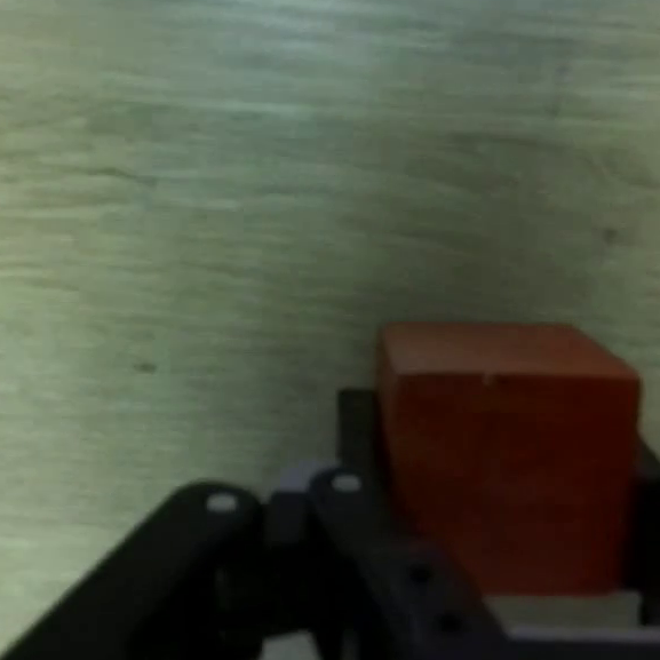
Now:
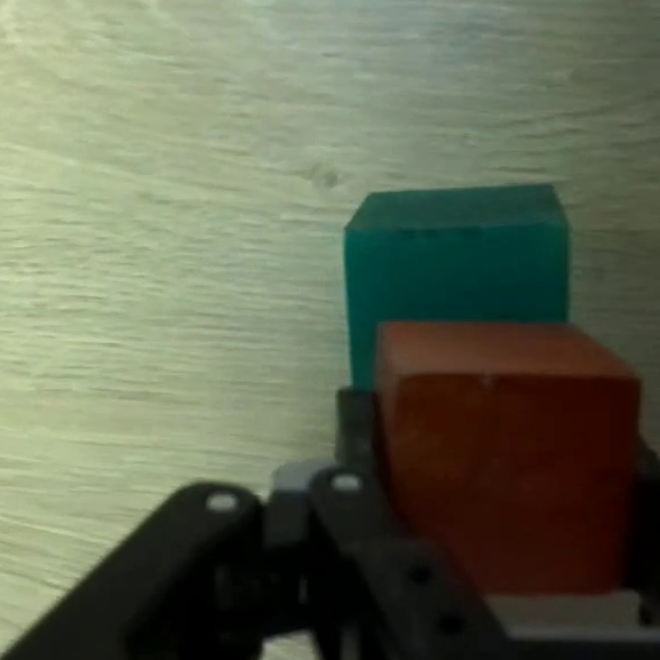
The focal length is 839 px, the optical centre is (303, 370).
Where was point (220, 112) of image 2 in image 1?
out of view
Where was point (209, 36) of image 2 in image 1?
out of view
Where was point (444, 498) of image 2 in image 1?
moved
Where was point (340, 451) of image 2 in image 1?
on the gripper
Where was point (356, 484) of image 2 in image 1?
on the gripper
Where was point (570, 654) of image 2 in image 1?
on the gripper
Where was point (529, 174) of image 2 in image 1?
out of view
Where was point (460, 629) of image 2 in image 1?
on the gripper
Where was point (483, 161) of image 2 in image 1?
out of view
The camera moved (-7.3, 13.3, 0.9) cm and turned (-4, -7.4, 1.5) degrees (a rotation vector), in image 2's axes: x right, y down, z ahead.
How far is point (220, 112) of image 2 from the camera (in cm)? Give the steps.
Same point in image 1: out of view, so can't triangulate
Depth ~ 23.8 cm
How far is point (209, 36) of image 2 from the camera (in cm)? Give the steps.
Same point in image 1: out of view, so can't triangulate
Depth ~ 23.2 cm
